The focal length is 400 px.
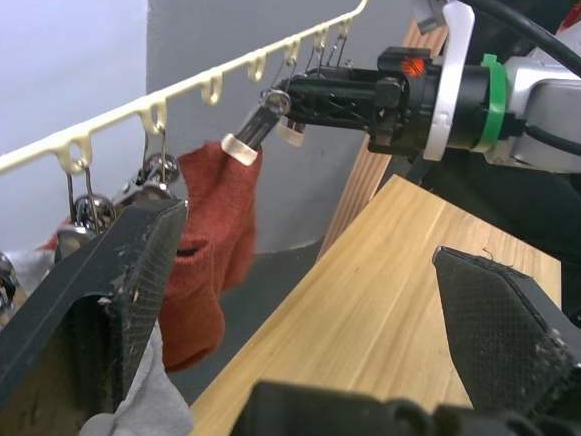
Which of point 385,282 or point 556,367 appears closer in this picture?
point 556,367

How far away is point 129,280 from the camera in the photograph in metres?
0.066

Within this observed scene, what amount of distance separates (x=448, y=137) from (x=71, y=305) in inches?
8.50

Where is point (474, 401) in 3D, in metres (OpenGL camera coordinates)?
(0.039, -0.039, -0.083)

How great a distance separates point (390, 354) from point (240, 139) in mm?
282

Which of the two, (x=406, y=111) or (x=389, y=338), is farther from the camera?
(x=389, y=338)

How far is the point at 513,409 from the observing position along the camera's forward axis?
0.237 feet

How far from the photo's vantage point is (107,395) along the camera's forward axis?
0.071m

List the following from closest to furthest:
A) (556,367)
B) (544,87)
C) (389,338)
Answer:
1. (556,367)
2. (544,87)
3. (389,338)

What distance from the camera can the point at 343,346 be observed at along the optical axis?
1.299ft

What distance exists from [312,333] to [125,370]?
35.3 centimetres

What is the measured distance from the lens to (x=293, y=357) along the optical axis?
1.255 ft

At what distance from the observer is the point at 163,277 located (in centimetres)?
8.6

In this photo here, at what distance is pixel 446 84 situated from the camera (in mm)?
213

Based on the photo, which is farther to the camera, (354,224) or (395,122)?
(354,224)

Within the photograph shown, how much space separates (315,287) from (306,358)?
0.095 m

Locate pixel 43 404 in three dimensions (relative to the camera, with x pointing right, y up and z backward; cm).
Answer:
(-3.8, -2.9, -6.0)

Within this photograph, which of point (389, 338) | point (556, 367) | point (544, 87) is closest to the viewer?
point (556, 367)

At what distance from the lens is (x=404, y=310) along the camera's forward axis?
1.437 ft

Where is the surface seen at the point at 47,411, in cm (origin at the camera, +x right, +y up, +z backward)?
(-3.8, -3.0, -6.1)

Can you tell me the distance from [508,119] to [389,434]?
8.40 inches

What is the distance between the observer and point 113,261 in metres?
0.068
